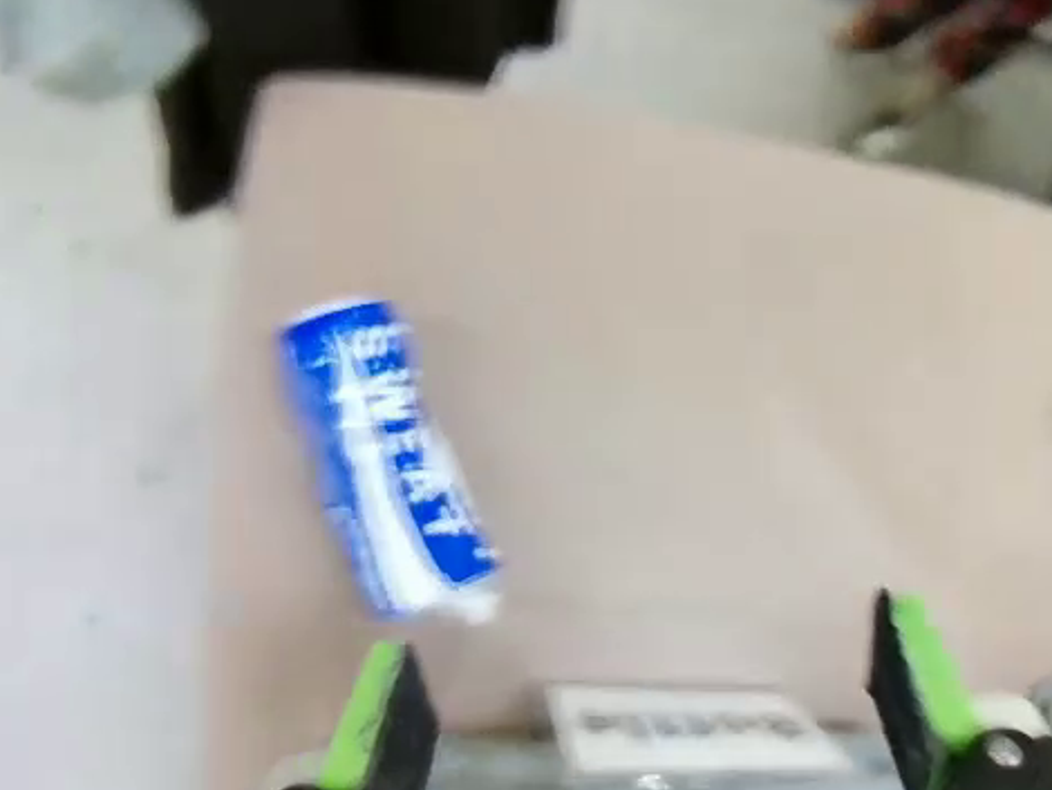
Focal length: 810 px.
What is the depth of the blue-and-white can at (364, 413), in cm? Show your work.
True span: about 12.8 cm
Endpoints: (322, 306), (440, 609)
Span in pixels = sqrt((440 - 322)^2 + (609 - 306)^2) = 325 px
Depth = focal length * true span / span in pixels = 810 * 12.8 / 325 = 31.9 cm
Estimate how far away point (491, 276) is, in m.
0.382
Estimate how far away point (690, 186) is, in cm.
41.9
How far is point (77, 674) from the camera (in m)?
1.008
